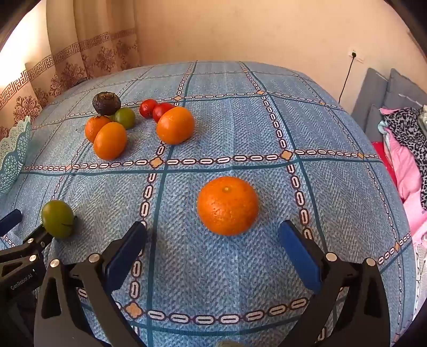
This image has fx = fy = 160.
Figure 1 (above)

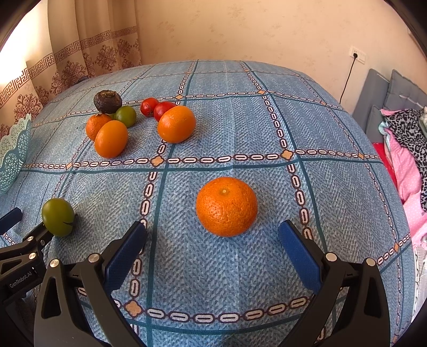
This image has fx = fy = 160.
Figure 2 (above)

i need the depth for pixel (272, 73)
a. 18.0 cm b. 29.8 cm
b
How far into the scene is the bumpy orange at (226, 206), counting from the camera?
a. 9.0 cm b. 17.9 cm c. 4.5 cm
a
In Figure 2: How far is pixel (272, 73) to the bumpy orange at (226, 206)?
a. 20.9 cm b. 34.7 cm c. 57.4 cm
b
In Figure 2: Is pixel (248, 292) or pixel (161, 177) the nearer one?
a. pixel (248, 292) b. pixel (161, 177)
a
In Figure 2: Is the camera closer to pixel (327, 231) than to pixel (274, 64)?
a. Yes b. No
a
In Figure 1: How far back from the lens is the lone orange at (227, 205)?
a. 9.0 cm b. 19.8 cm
a
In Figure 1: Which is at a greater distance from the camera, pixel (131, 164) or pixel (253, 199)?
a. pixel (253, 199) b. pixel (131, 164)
b
